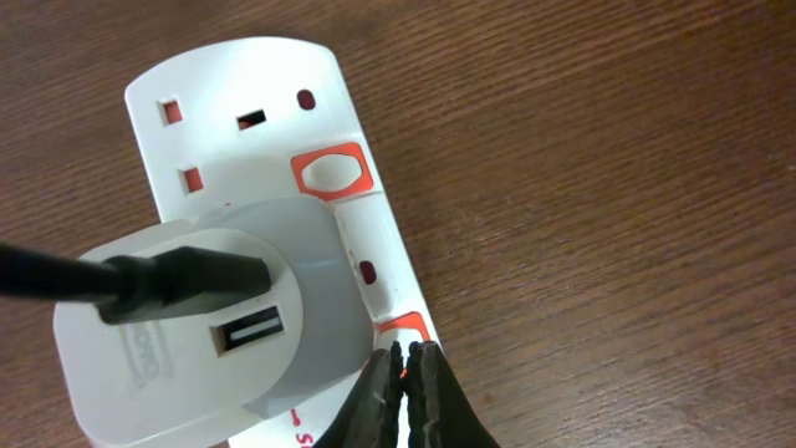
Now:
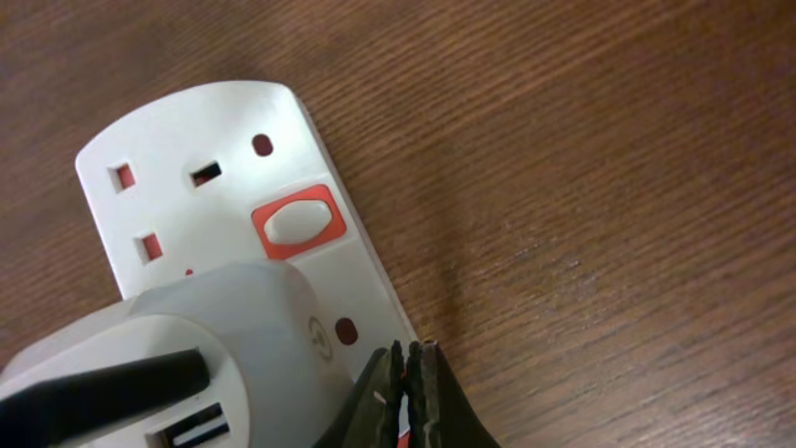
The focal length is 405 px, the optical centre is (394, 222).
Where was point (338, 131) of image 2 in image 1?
[367, 98]
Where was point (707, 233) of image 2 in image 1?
[674, 227]
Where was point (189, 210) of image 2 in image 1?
[232, 151]
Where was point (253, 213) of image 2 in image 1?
[292, 159]
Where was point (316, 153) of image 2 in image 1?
[352, 114]
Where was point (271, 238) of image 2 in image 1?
[307, 183]
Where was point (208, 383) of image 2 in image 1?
[269, 288]
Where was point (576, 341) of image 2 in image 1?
[555, 307]
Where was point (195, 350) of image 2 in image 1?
[261, 259]
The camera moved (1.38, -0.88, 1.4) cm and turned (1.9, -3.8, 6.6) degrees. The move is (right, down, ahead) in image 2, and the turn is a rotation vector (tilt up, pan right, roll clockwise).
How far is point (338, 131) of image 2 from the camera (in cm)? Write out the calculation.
Same point in image 1: (367, 98)
Lens distortion: small
With the camera's turn undone = (367, 98) rotated by (-1.9, 3.8, -6.6) degrees = (381, 115)
Parallax in x = 381 - 338 = 43 px
Pixels from centre = 381 - 394 = -13 px
Depth = (focal length × move right - pixels from centre × move ahead) / parallax = (405 × 1.38 - (-13) × 1.4) / 43 = (558.9 - (-18.2)) / 43 = 577.1 / 43 = 13.4 cm
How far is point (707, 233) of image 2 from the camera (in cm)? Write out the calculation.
Same point in image 1: (674, 227)
Lens distortion: small
With the camera's turn undone = (674, 227) rotated by (-1.9, 3.8, -6.6) degrees = (715, 206)
Parallax in y = 206 - 233 = -27 px
Pixels from centre = 206 - 222 = -16 px
Depth = (focal length × move down - pixels from centre × move ahead) / parallax = (405 × (-0.88) - (-16) × 1.4) / (-27) = (-356.4 - (-22.4)) / (-27) = -334 / (-27) = 12.4 cm
